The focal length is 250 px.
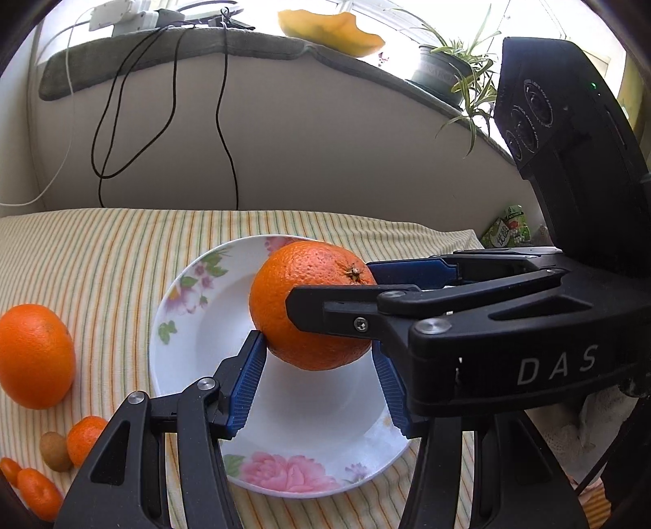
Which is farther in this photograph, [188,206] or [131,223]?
[188,206]

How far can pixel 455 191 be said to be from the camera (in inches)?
20.47

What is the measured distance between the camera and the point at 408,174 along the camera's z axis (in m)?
0.451

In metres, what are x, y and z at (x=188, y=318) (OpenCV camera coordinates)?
(-0.079, 0.029, 0.133)

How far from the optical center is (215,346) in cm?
14.1

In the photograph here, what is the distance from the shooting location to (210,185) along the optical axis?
355 mm

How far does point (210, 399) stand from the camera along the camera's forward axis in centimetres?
6.8

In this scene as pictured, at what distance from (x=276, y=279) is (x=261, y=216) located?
151 millimetres

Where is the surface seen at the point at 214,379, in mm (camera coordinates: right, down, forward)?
(-37, 38, 75)

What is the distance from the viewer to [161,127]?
0.807 feet

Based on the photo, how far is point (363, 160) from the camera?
403mm

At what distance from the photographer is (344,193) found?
451mm

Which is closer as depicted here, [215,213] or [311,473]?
[311,473]

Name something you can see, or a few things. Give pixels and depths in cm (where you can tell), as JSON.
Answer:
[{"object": "kiwi", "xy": [55, 450]}, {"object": "potted plant", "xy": [452, 73]}, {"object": "plate", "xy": [195, 326], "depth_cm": 13.6}]

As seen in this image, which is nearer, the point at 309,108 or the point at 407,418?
the point at 407,418

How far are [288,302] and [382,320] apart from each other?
47 millimetres

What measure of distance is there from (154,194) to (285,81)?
0.262 metres

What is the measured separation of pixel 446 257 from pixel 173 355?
0.536 ft
